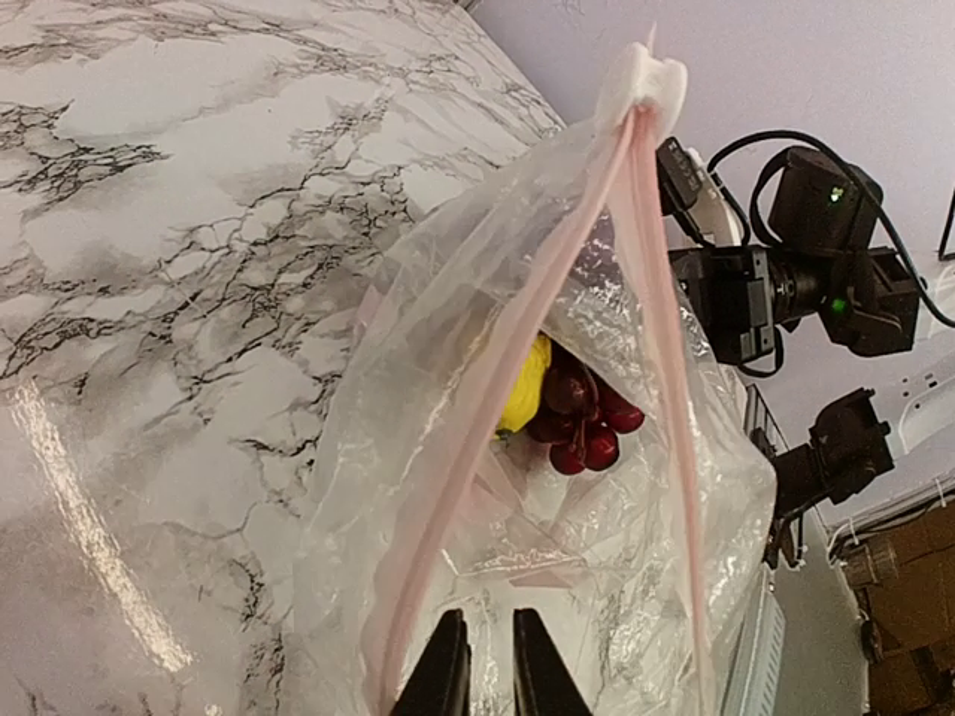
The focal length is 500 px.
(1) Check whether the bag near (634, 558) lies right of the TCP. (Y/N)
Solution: Y
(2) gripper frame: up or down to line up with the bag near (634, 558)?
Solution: down
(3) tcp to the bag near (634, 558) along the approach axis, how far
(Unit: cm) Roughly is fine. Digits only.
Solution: 14
